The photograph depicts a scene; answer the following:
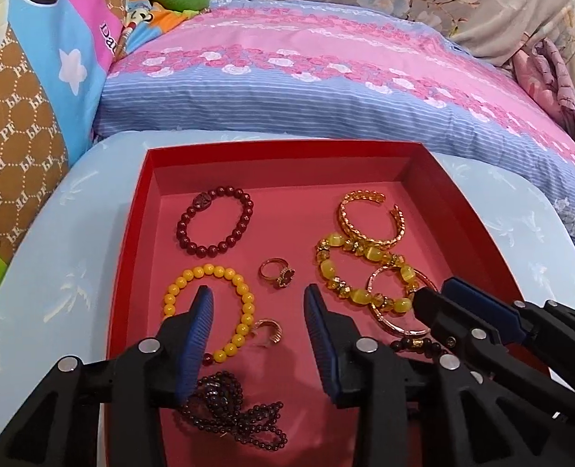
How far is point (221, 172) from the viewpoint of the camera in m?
0.218

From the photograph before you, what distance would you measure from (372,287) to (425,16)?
1.141 m

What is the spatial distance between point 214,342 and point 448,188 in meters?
0.209

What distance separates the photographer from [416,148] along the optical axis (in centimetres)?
23.7

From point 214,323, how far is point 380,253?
0.412ft

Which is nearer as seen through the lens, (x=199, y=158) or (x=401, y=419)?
(x=401, y=419)

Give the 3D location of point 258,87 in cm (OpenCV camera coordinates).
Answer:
(-3.2, -17.4, 30.5)

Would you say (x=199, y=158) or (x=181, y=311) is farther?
(x=199, y=158)

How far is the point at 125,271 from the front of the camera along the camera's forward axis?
5.22 inches

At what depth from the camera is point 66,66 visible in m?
0.199

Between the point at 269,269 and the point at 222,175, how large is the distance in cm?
8.5

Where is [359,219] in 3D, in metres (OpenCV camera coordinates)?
(0.059, -0.011, 0.229)

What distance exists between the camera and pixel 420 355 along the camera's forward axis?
0.531ft

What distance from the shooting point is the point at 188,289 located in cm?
17.5

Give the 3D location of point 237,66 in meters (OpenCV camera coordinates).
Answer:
(-0.062, -0.223, 0.329)

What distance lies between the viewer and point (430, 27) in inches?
28.44

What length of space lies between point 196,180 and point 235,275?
8.9cm

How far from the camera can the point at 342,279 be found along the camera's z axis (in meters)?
0.194

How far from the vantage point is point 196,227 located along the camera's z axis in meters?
0.207

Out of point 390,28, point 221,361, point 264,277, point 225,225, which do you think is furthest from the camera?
point 390,28

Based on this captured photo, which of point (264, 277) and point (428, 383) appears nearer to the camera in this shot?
point (428, 383)

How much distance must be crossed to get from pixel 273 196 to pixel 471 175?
0.835 ft

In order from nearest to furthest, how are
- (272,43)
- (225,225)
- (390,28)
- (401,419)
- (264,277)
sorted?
(401,419)
(264,277)
(225,225)
(272,43)
(390,28)
